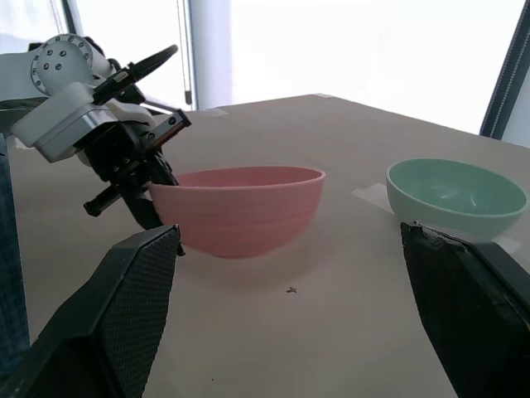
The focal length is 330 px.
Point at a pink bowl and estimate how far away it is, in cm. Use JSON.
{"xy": [242, 211], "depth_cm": 21.7}
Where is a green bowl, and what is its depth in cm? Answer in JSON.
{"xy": [455, 195], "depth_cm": 36.4}
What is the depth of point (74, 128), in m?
0.209
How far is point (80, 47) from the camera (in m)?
0.270
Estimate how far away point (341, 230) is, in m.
0.337
